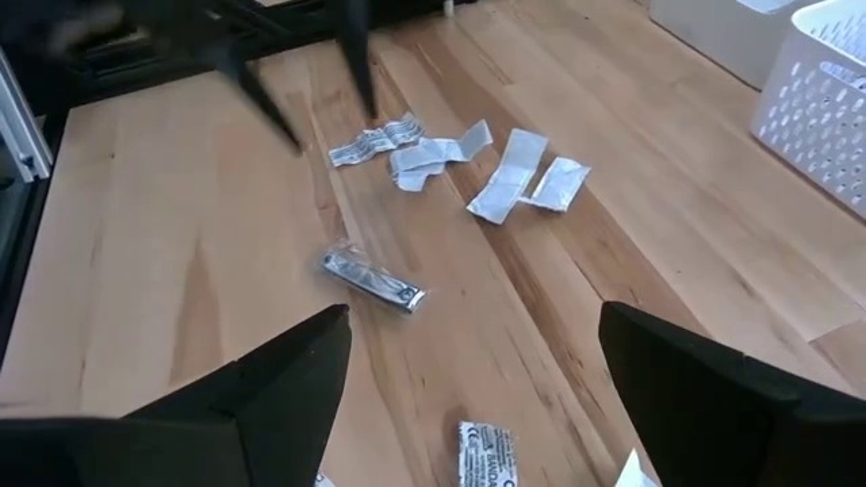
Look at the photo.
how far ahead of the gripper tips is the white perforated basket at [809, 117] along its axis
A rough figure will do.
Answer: roughly 0.21 m
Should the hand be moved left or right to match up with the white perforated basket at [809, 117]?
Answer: right
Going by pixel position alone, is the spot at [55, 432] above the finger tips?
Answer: no
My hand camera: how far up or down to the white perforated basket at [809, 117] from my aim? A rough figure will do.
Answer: up by 0.03 m
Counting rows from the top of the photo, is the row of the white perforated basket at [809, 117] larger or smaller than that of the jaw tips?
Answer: smaller
